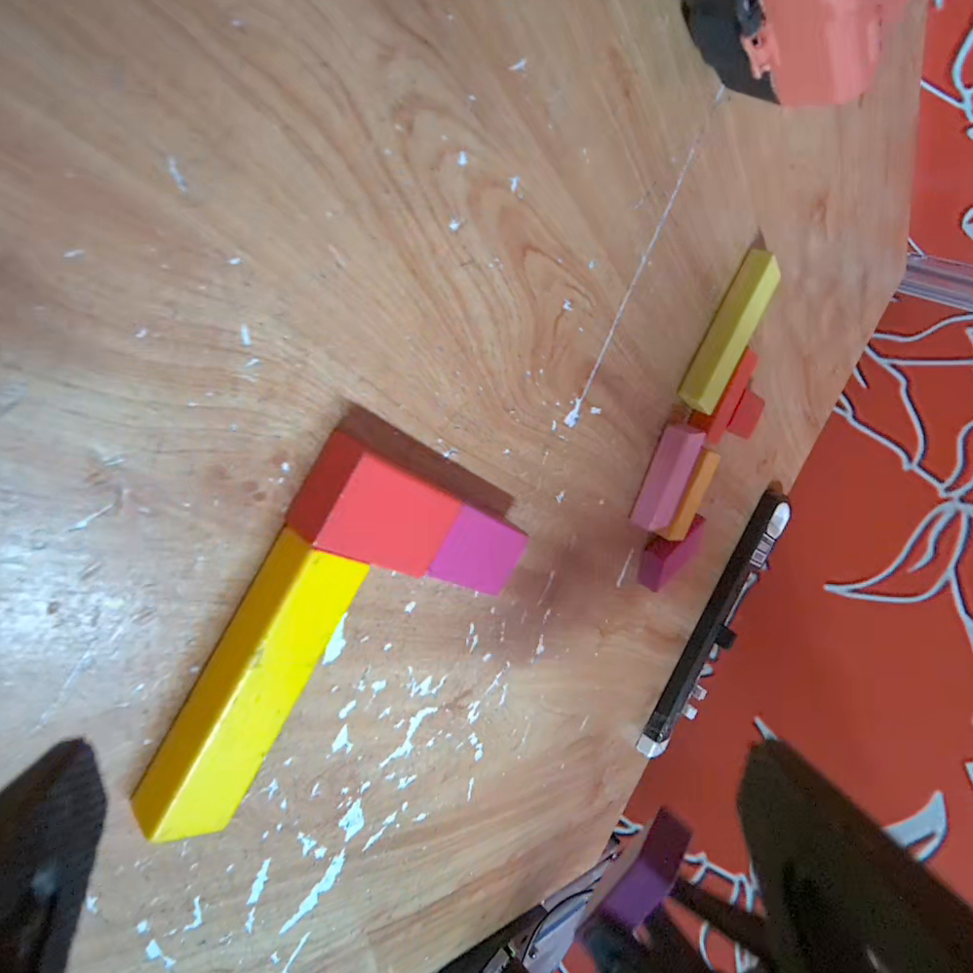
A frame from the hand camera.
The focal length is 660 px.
In the gripper's forward direction, the gap from the tips to the magenta rectangular block at x=481, y=552 measures 139 mm.
Looking down the gripper's axis, the fingertips are behind the yellow block at x=305, y=584 by 84 mm.
Relative to the camera, the red block at x=370, y=515 sits at a depth of 198 mm.
To center on the yellow block at x=305, y=584, the arm must translate left.
To reach the magenta rectangular block at x=481, y=552, the hand has to go right.
